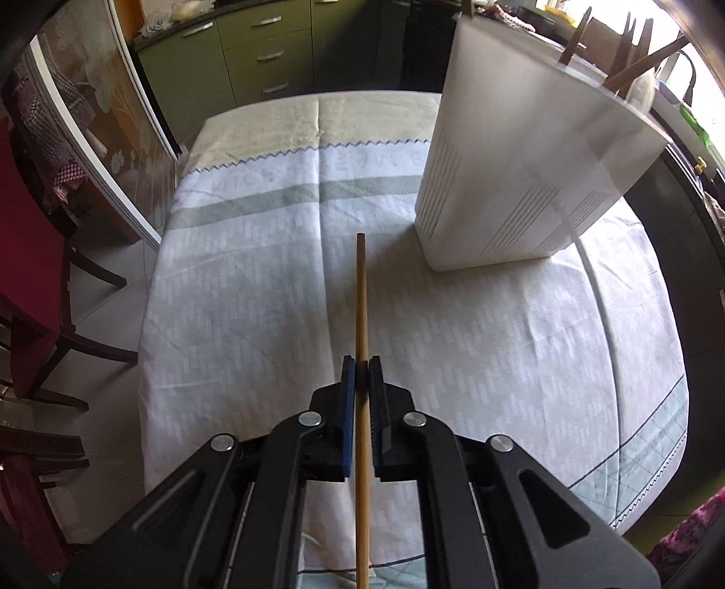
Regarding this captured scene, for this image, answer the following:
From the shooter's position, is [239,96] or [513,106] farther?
[239,96]

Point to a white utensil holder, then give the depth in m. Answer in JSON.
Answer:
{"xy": [520, 150], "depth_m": 0.085}

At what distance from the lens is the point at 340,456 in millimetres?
67

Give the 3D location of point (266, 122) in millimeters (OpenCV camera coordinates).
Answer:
(-108, -202, 264)

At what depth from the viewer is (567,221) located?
143 millimetres

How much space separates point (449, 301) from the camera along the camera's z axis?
18.8 centimetres

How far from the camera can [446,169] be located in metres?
0.129

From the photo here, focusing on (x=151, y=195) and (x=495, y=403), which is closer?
(x=495, y=403)

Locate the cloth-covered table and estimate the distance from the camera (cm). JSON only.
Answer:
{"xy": [254, 290], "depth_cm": 18.5}

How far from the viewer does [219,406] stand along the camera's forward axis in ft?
0.507

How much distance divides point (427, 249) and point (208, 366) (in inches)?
6.68

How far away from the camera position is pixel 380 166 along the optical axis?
235 mm

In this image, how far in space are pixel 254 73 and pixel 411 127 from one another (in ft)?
4.644

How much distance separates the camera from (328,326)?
0.585 ft

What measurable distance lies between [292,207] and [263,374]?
132 millimetres

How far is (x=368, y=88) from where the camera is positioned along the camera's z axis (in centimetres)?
146.6

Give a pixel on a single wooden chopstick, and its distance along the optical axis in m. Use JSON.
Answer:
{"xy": [361, 298], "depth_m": 0.141}

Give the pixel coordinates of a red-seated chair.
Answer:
[32,281]

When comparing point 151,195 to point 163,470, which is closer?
point 163,470

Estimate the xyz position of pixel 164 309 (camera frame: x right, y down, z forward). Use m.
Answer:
(-0.151, 0.010, 0.176)

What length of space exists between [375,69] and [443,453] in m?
1.930
